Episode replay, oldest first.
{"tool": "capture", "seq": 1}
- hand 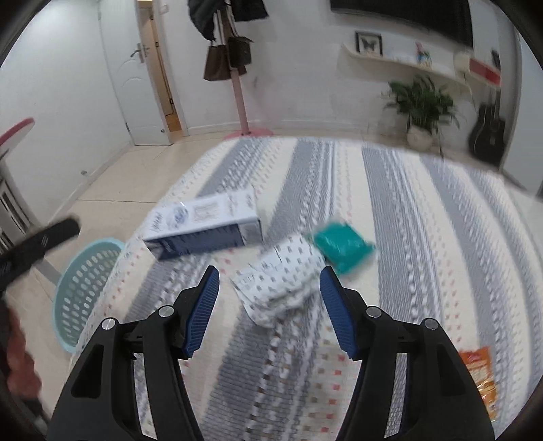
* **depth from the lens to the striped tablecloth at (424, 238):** 0.202 m
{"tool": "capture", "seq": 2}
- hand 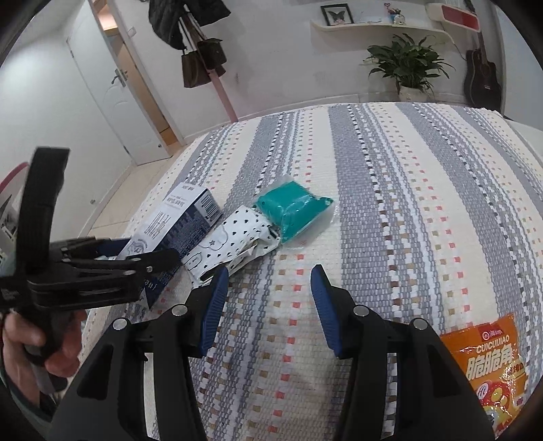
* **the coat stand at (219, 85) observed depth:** 1.111 m
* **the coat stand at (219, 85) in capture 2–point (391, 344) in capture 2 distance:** 1.441 m
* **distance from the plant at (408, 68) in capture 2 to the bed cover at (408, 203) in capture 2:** 1.192 m
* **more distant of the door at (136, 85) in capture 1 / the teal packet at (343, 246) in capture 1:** the door
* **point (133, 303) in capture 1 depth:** 0.181 m
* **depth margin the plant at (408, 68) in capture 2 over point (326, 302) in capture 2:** 0.648 m
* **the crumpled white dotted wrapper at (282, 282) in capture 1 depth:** 0.182 m
